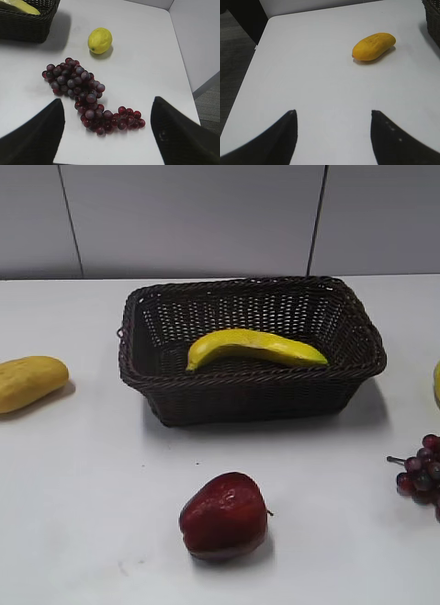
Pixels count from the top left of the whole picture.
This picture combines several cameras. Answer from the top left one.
[request] Set the gripper width for the lemon @ (x=100, y=41): how wide is it?
A) 5.9 centimetres
B) 3.6 centimetres
C) 2.2 centimetres
[reply] A
[request] When you look at this picture and think about how far things are from the camera, which would you say is nearer, the grapes @ (x=86, y=94) or the basket @ (x=25, y=24)?
A) the grapes
B) the basket
[reply] A
[request] How far is the lemon @ (x=100, y=41) from where the picture was taken?
A) 39.8 centimetres
B) 70.7 centimetres
[reply] A
